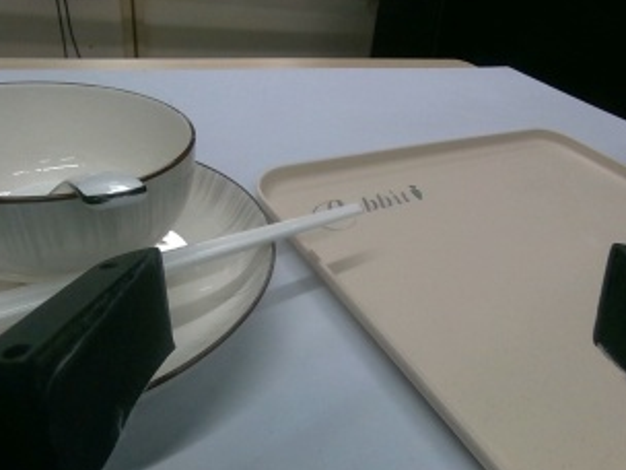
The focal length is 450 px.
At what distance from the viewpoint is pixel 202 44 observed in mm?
1634

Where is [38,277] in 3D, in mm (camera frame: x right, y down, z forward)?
(-101, 16, 169)

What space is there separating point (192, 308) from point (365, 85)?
0.41m

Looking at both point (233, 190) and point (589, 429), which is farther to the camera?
point (233, 190)

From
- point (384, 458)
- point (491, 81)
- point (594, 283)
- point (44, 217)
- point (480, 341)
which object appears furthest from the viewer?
point (491, 81)

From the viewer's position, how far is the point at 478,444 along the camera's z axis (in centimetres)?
17.1

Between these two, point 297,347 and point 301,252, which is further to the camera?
point 301,252

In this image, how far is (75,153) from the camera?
23.2 centimetres

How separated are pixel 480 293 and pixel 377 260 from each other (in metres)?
0.06

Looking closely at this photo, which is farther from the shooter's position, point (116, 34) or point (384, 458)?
point (116, 34)

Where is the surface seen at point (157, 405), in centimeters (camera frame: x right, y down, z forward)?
(-6.0, 6.6, 17.5)

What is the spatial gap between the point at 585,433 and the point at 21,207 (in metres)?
0.24

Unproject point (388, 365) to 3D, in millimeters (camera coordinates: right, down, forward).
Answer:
(35, 61, 207)

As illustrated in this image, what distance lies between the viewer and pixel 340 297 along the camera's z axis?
23.1cm

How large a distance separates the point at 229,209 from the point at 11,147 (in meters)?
0.11

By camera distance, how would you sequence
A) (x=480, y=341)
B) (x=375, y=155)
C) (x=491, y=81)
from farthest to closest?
1. (x=491, y=81)
2. (x=375, y=155)
3. (x=480, y=341)

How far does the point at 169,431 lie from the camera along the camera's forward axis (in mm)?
168

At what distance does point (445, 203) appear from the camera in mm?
332

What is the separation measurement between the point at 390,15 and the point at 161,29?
2.571 ft

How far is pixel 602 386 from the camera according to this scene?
0.21 metres

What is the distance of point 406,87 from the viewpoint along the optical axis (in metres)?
0.55

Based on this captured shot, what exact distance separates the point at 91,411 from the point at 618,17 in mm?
1156

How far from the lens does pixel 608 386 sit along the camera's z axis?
8.42 inches
